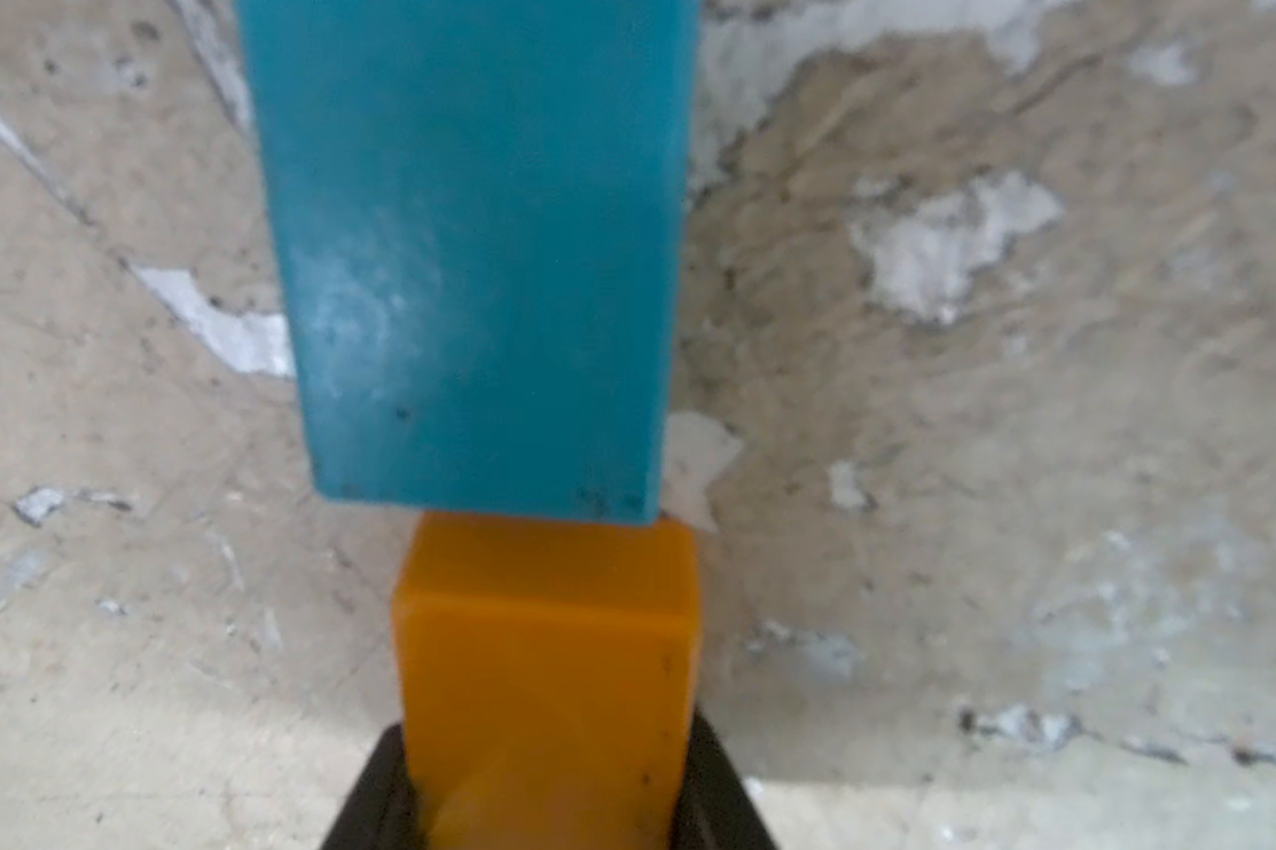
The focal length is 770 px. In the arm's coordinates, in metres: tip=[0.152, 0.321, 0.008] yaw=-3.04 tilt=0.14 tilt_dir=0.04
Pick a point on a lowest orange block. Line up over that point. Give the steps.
Lowest orange block: at (545, 671)
Spot straight below the gripper: (542, 761)
Offset right in the picture ≈ 0.002 m
Offset up in the picture ≈ 0.027 m
Picture right, in the arm's axes = (cos(yaw), sin(yaw)) = (cos(-3.04), sin(-3.04)) = (-0.995, -0.101)
Picture up, in the arm's axes = (-sin(yaw), cos(yaw)) = (0.101, -0.995)
Move = offset right × picture right + offset up × picture up = 0.002 × (-0.995, -0.101) + 0.027 × (0.101, -0.995) = (0.001, -0.027) m
Goal = tip + move = (0.152, 0.321) + (0.001, -0.027) = (0.153, 0.294) m
Distance to move = √(0.001² + (-0.027)²) = 0.027 m
Lined up before the move (within 0.02 m)? 0.027 ≥ 0.02, so no
